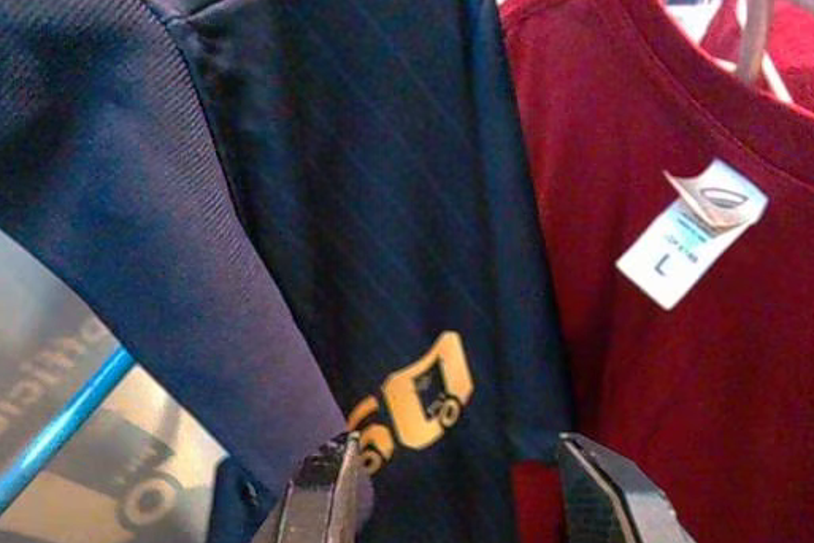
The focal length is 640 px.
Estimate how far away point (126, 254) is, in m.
0.121
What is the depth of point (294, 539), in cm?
8.2
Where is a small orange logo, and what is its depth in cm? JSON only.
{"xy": [416, 405], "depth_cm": 28.1}
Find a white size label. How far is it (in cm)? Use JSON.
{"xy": [689, 227], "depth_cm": 24.9}
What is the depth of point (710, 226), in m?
0.243
